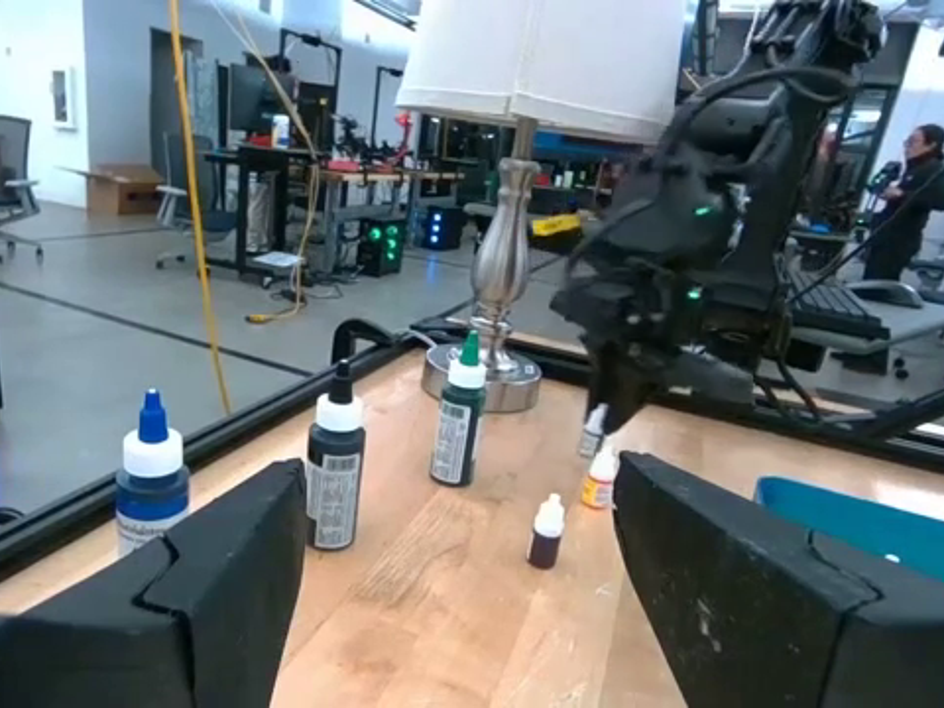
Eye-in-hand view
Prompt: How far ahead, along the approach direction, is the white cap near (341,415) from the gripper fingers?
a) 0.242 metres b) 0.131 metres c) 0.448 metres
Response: a) 0.242 metres

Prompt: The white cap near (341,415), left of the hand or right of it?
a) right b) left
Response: b) left

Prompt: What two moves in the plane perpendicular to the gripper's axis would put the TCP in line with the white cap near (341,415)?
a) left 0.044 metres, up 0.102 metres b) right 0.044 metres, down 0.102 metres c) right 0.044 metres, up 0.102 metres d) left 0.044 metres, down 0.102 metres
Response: d) left 0.044 metres, down 0.102 metres

